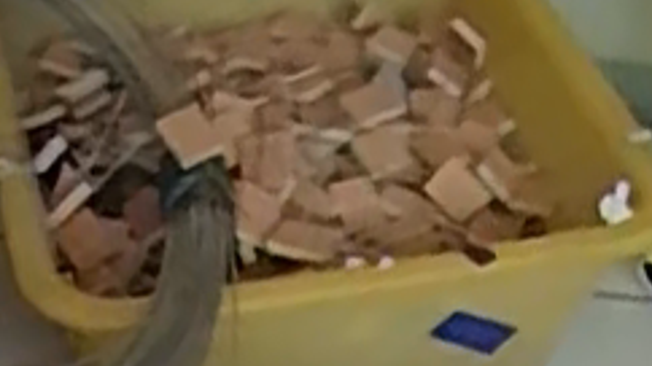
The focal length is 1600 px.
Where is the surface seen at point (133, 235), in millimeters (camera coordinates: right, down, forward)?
(-83, 22, 691)

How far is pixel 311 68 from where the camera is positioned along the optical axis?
0.76 meters

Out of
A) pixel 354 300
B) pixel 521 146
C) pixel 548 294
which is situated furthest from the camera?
pixel 521 146

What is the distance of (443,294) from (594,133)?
140 mm

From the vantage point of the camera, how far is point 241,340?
0.60m

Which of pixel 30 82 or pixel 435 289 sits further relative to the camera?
pixel 30 82

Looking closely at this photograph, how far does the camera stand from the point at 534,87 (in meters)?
0.76

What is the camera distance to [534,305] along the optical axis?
26.21 inches

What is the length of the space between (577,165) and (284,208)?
6.31 inches

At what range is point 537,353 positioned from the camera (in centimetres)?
70.6

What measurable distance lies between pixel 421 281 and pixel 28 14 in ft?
0.83

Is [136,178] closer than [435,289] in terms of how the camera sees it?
No

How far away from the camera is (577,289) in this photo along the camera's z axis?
0.67m

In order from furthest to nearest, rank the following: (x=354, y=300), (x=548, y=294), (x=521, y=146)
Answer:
1. (x=521, y=146)
2. (x=548, y=294)
3. (x=354, y=300)

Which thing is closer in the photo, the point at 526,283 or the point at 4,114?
the point at 526,283

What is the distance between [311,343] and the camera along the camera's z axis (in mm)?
616

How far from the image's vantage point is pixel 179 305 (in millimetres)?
574

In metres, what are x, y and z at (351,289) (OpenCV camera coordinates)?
(0.010, 0.040, 0.604)

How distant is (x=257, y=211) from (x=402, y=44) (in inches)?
6.67

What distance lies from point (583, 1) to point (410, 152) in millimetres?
148

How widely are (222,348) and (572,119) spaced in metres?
0.22

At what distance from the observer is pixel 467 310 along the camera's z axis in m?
0.65

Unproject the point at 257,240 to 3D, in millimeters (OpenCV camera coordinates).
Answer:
(-27, 23, 641)
